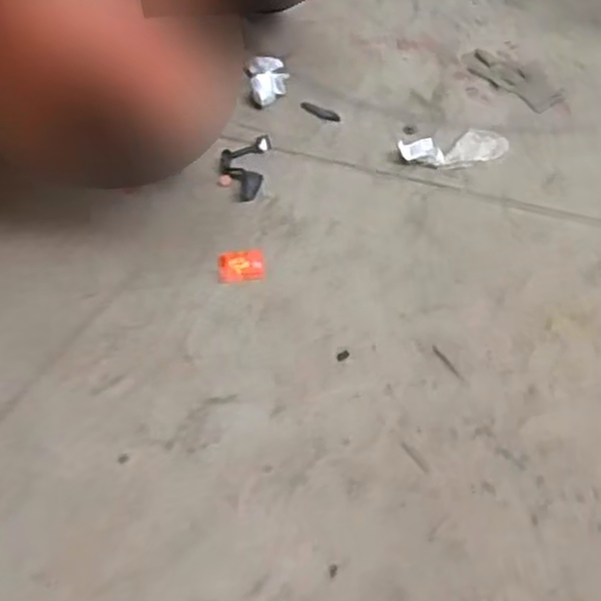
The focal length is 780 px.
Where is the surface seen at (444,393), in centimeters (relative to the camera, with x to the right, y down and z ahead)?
(20.8, 13.2, 111.5)

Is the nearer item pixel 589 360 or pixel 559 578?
pixel 559 578

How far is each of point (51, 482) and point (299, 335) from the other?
0.36 meters

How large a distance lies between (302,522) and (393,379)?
228 mm

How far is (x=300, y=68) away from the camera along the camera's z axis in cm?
156.4

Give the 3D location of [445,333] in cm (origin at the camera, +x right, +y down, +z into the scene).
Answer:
(22.0, 5.0, 116.5)

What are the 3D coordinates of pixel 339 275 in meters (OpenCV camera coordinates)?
(0.067, -0.042, 1.243)

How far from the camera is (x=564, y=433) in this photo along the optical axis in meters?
1.06

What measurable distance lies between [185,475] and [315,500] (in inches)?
6.82

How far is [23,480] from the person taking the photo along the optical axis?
44.51 inches

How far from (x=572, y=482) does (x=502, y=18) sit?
40.49 inches

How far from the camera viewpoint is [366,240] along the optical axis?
1285mm

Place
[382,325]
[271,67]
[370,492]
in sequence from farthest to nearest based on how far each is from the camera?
[271,67] → [382,325] → [370,492]

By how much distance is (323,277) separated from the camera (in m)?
1.24

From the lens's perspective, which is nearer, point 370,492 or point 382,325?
point 370,492

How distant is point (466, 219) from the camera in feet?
4.18

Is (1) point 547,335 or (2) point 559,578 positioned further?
(1) point 547,335

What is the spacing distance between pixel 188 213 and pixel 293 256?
1.104 ft

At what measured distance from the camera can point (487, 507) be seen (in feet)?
3.33

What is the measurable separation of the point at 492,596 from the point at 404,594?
0.10 metres

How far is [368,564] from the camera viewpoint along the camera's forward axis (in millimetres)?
1002

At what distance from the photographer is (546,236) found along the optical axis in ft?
4.09

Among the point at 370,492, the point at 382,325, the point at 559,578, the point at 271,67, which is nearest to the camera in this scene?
the point at 559,578
